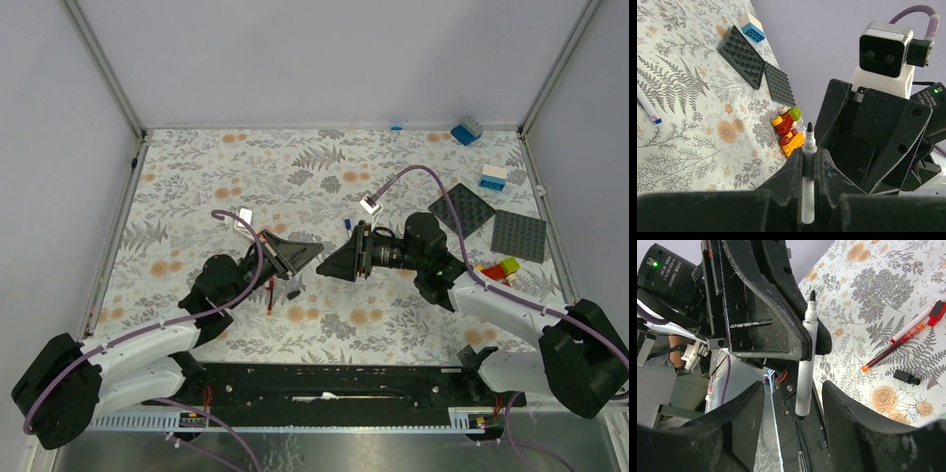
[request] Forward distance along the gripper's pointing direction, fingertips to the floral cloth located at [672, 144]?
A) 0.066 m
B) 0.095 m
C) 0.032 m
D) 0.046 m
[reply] B
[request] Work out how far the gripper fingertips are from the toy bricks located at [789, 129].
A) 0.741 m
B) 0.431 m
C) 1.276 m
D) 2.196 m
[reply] B
